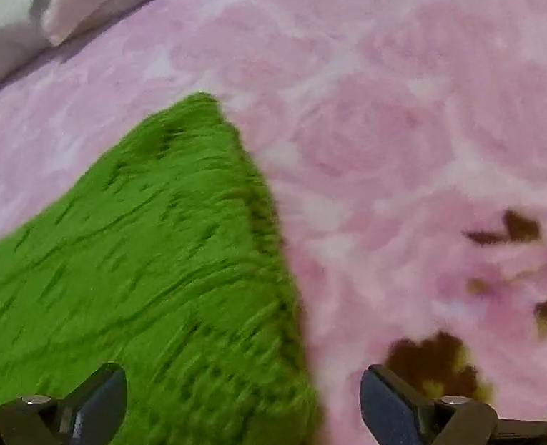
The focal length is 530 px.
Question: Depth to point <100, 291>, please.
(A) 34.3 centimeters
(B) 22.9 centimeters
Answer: B

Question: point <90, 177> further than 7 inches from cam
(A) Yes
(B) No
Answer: A

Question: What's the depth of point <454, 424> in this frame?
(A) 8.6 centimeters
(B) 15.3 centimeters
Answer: A

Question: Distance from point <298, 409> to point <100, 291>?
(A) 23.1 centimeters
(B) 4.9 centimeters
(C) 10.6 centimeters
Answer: C

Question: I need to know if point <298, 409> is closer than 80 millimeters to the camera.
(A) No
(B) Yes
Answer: A

